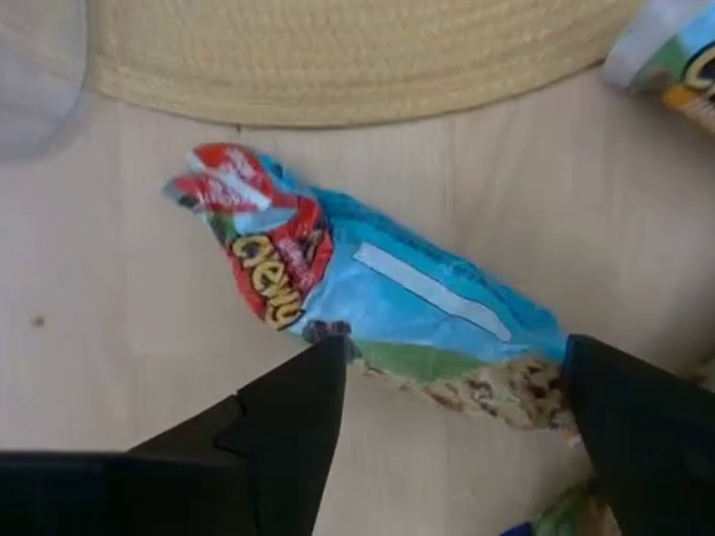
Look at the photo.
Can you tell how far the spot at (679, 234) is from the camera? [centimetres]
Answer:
13.3 centimetres
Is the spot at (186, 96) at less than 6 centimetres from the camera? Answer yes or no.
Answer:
No
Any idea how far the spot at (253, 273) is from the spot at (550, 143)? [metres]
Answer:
0.091 metres
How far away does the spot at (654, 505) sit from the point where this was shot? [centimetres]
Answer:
6.7 centimetres
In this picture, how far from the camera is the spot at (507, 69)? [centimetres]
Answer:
13.6 centimetres
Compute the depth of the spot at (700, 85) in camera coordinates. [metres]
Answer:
0.108 metres
